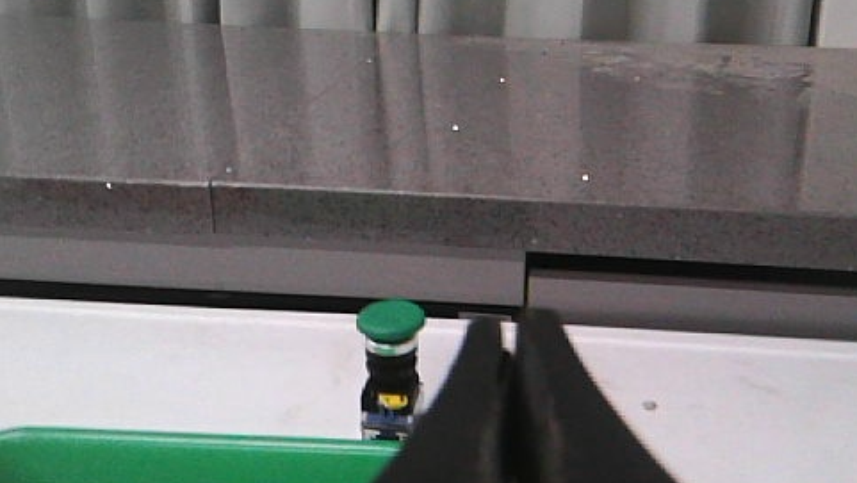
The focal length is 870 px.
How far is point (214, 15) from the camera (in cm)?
123.4
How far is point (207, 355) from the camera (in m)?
0.583
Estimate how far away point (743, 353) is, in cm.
59.1
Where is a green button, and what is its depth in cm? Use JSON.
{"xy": [391, 321], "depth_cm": 47.4}
